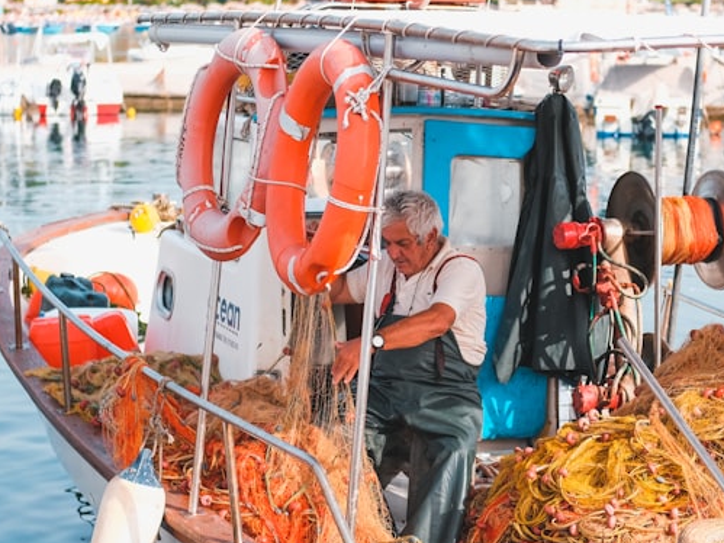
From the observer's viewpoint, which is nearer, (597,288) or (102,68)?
(597,288)

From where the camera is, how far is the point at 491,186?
7.95 metres

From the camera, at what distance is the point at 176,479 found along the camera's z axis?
7947 mm

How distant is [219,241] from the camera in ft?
23.4

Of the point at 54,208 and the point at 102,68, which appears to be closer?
the point at 54,208

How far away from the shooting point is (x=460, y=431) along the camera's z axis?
23.2 feet

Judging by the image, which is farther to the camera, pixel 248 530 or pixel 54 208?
pixel 54 208

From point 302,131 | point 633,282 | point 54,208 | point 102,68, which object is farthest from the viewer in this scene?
point 102,68

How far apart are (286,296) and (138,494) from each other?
4.60ft

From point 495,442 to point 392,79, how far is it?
269 centimetres

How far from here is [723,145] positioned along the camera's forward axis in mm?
48448

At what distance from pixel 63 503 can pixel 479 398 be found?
617 centimetres

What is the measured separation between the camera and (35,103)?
173ft

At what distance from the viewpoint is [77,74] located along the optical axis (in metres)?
52.7

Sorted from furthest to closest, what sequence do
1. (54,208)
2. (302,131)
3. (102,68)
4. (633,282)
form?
(102,68) → (54,208) → (633,282) → (302,131)

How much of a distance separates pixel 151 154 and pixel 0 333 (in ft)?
102

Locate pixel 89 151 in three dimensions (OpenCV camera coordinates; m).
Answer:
(-7.39, -3.25, 43.38)

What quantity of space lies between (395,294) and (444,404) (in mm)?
553

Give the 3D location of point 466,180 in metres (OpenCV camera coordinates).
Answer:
(0.52, -0.45, 7.92)

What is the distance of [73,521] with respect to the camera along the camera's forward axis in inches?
475

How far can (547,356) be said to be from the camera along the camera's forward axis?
7729 mm

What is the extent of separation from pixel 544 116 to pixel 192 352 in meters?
2.69

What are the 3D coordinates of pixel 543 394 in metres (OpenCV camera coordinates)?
(0.93, 0.63, 8.14)
